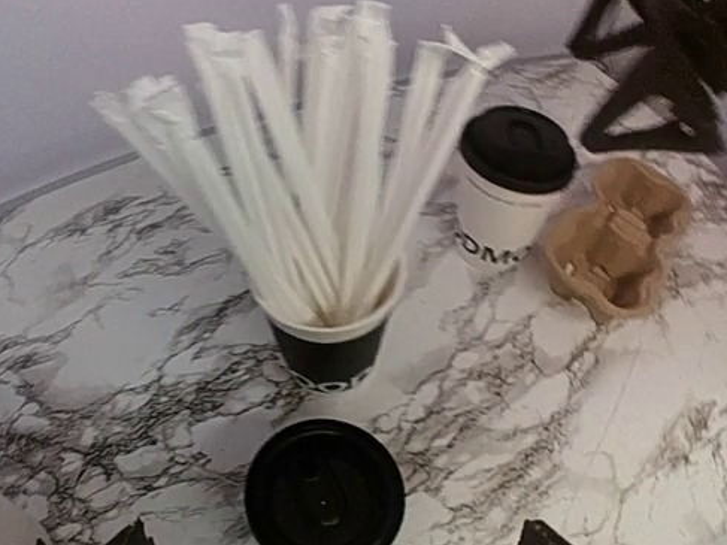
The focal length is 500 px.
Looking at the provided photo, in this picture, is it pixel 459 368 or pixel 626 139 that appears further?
pixel 459 368

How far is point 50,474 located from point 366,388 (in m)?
0.240

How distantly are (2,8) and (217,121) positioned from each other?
1.117 feet

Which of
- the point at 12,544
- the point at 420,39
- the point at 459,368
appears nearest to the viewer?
the point at 12,544

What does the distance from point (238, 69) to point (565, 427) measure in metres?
0.311

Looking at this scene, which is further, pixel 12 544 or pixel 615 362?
pixel 615 362

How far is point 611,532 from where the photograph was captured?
284 mm

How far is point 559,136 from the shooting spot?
0.344 m

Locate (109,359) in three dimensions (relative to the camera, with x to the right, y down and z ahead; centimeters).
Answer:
(-19.6, 6.6, 35.2)

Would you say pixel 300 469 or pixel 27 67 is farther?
pixel 27 67

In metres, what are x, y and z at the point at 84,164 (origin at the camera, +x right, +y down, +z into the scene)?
(-0.318, -0.127, 0.509)

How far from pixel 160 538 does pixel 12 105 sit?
442 millimetres

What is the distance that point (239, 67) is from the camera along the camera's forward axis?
216 mm

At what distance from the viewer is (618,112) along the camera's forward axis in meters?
0.225

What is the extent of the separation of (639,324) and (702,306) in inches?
3.40

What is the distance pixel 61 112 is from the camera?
1.490 feet

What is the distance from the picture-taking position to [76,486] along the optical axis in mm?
287

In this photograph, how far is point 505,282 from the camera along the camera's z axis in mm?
413

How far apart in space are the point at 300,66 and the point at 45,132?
1.236 feet

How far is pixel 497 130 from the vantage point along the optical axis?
34.2 centimetres

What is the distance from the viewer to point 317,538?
0.251 meters

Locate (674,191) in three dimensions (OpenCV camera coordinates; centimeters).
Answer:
(31.5, -8.4, 44.3)

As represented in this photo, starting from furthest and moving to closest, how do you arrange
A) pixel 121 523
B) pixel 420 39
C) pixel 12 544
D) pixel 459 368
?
1. pixel 420 39
2. pixel 459 368
3. pixel 121 523
4. pixel 12 544
